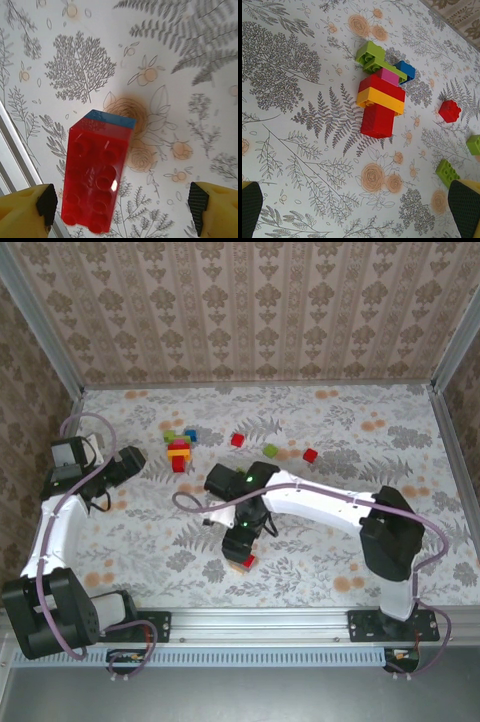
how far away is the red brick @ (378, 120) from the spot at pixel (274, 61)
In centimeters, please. 15.1 centimeters
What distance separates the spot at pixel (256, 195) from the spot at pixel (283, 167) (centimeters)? 13.3 centimeters
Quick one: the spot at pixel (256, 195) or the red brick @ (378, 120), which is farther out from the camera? the red brick @ (378, 120)
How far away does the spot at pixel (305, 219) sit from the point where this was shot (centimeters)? 21.6 centimeters
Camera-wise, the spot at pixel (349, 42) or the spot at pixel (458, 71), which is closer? the spot at pixel (349, 42)
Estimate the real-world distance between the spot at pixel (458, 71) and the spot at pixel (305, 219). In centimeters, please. 43.4 centimeters
